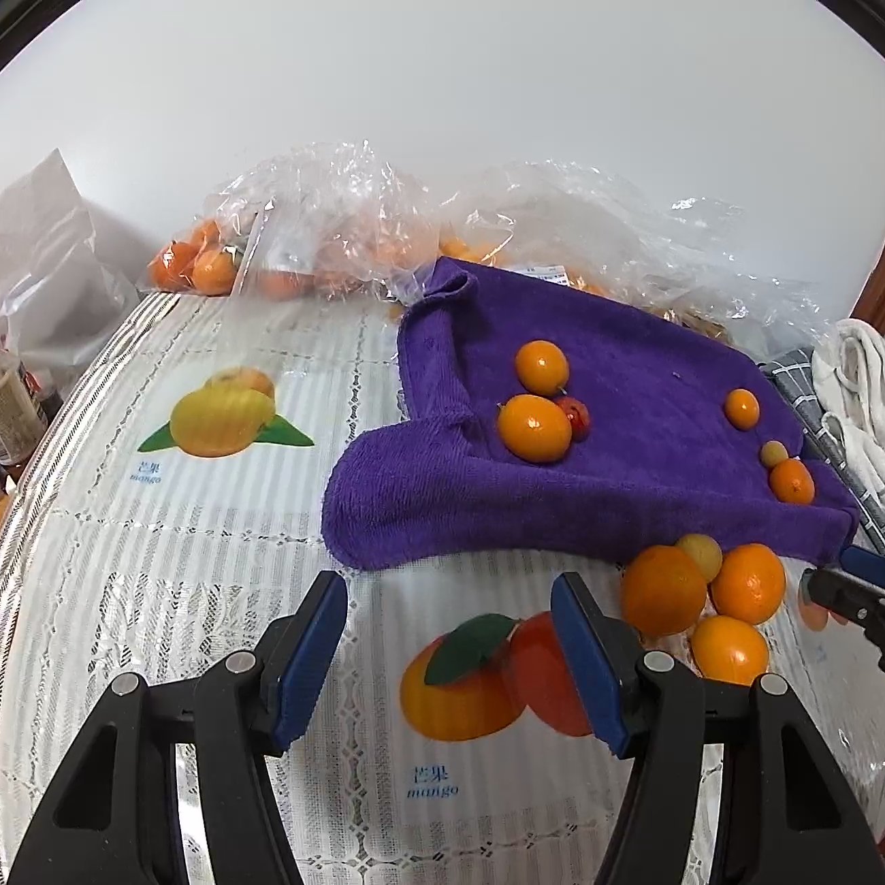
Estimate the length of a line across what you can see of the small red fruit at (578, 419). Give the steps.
True span ≈ 2.4 cm
Opposite edges: (567, 396), (586, 436)
Span in the image = √((586 - 567)² + (436 - 396)²) = 44 px
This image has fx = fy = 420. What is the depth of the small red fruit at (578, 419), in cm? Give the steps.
Distance from the camera = focal length · true span / span in the image = 420 · 2.4 / 44 = 22.9 cm
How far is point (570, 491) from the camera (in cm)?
15.7
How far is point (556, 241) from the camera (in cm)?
30.6
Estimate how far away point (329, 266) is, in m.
0.25
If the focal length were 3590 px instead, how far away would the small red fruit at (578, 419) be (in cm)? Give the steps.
Distance from the camera = focal length · true span / span in the image = 3590 · 2.4 / 44 = 195.8 cm
